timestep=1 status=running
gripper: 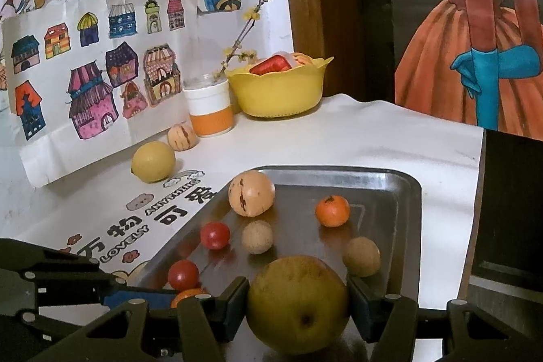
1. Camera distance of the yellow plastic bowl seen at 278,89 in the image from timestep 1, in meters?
0.488
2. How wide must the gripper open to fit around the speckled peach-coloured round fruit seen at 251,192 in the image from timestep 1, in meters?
0.045
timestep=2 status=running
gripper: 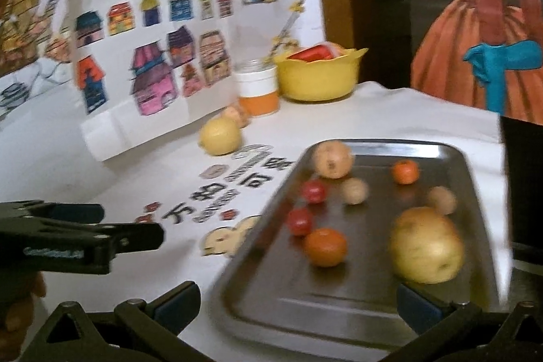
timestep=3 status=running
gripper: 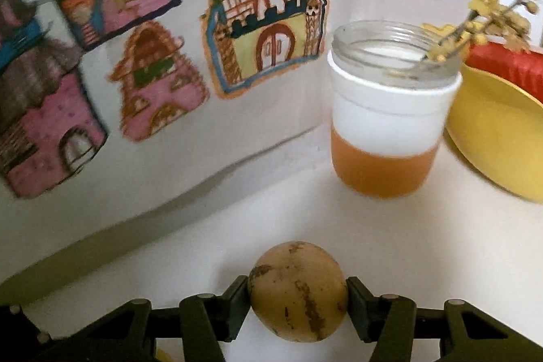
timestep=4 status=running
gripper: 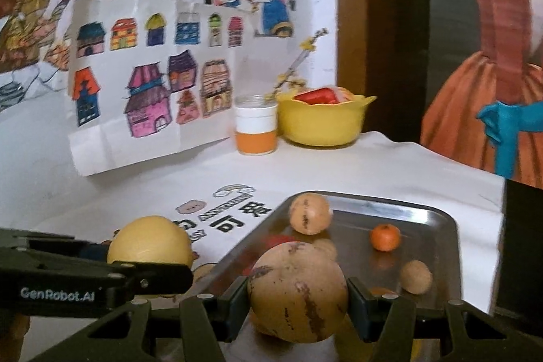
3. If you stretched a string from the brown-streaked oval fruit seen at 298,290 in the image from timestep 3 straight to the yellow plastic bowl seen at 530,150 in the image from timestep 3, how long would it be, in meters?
0.170
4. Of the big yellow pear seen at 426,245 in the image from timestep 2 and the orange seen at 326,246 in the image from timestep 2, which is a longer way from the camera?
orange
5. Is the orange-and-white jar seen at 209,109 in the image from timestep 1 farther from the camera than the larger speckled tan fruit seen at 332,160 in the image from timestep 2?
Yes
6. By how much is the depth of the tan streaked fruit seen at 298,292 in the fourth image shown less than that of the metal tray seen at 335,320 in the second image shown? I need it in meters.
0.077
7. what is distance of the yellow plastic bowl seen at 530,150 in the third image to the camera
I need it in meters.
0.151
